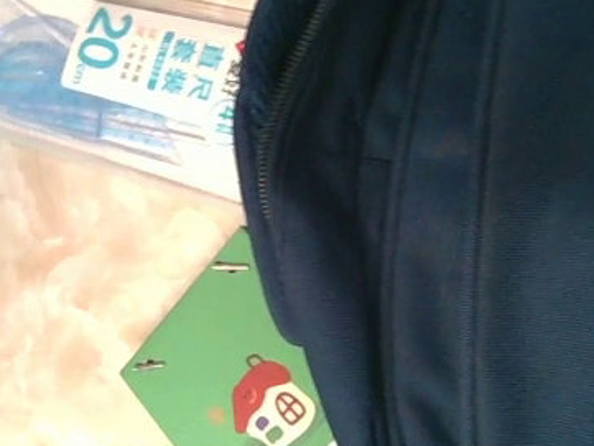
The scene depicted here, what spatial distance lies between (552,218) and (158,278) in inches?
7.88

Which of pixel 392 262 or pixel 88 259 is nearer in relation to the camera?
pixel 392 262

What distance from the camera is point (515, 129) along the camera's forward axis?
0.17 metres

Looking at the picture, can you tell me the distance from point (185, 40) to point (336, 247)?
16.1 cm

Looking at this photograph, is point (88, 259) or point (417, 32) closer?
point (417, 32)

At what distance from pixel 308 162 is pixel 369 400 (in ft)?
0.24

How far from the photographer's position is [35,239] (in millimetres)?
351

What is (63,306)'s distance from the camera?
33.7 cm

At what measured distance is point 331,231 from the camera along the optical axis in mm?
196

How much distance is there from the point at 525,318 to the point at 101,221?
0.23m

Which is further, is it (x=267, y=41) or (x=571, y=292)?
(x=267, y=41)

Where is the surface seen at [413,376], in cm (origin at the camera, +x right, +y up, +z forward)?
(3.4, -4.5, 18.7)

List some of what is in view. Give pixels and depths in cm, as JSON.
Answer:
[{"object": "navy-blue fabric backpack", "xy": [540, 168], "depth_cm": 16.1}]

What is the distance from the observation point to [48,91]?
34.5cm

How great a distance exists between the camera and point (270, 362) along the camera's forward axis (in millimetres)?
259

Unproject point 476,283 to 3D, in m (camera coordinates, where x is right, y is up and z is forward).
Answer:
(0.048, -0.016, 0.171)

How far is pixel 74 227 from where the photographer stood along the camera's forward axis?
0.34 meters

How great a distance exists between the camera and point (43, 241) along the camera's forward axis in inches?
13.70
